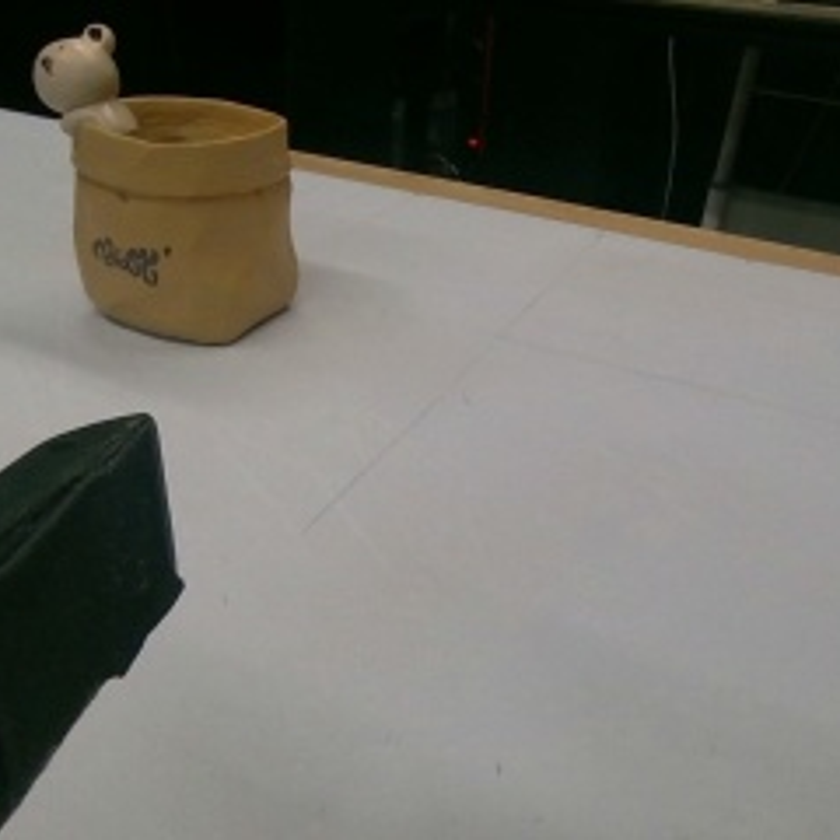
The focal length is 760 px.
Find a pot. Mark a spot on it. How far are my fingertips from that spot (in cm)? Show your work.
Where the fingertips would meet: at (538, 463), depth ≈ 11.2 cm
Pot: at (183, 218), depth ≈ 26.5 cm
Forward = object depth - fingertip depth = 26.5 - 11.2 = 15.3 cm
Right of the fingertips ≈ -11.2 cm
Down from the fingertips ≈ -7.7 cm
Distance = √(forward² + right² + down²) = √(15.3² + (-11.2)² + (-7.7)²) = 20.5 cm
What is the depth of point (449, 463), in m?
0.239
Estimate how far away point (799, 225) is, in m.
1.607
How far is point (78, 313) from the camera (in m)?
0.310
